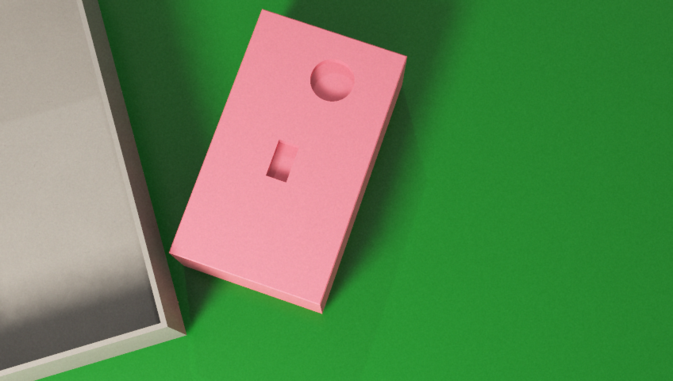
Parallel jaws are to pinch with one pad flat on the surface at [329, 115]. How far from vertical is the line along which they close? ~0°.
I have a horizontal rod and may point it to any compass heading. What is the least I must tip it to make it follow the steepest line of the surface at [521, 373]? ~0°.
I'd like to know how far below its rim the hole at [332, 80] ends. ~0.5 centimeters.
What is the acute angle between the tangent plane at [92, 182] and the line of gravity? ~90°.
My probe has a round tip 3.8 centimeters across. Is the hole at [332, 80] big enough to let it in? No.
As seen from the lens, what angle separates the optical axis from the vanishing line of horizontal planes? ~78°.
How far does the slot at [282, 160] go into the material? ~0.5 centimeters.
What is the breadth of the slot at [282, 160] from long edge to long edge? ~1.0 centimeters.
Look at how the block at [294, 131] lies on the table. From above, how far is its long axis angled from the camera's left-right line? ~71°.
